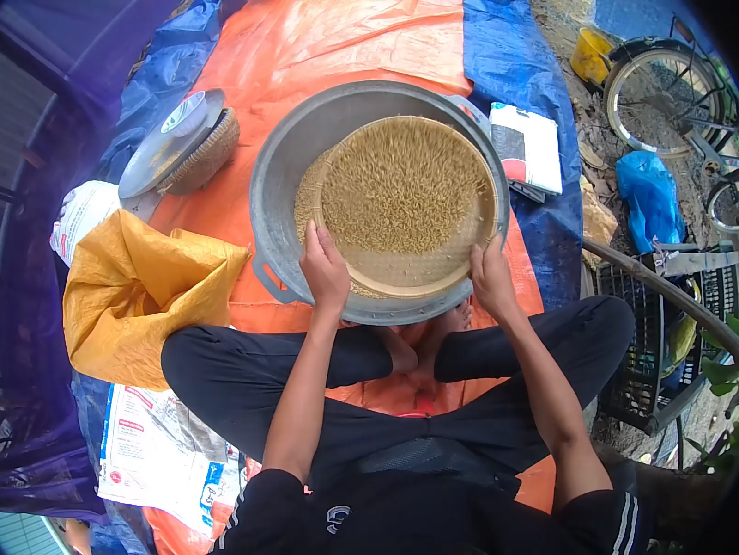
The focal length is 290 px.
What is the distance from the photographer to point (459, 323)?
26.34 inches

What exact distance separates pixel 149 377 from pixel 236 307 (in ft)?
1.107

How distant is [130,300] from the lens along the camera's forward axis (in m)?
0.491

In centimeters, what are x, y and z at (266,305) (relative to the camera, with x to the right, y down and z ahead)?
(-26.5, 7.3, 70.0)

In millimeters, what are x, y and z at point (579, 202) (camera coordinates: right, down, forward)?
(576, -199, 598)

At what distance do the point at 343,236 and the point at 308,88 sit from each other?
0.624m

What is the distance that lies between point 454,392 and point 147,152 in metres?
1.293

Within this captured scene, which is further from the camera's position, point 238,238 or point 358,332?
point 238,238

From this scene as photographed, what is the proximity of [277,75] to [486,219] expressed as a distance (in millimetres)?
843

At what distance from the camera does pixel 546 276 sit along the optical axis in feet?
2.046

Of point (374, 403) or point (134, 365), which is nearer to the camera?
point (134, 365)

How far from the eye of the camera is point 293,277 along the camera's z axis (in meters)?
0.513

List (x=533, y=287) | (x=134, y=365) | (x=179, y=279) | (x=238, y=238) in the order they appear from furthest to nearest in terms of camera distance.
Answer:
(x=238, y=238)
(x=533, y=287)
(x=179, y=279)
(x=134, y=365)

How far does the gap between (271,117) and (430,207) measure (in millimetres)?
637

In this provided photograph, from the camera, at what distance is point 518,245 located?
2.197 feet

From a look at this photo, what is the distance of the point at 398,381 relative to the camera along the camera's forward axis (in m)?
0.658

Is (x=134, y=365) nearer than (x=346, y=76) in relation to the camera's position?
Yes

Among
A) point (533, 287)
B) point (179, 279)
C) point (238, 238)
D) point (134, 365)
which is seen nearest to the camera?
point (134, 365)

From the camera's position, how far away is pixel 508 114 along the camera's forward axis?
664mm

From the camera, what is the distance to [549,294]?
0.614m

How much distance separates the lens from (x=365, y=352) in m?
0.537

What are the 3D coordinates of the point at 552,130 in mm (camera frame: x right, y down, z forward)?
(563, -433, 637)

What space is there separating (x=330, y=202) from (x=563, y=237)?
0.591 m
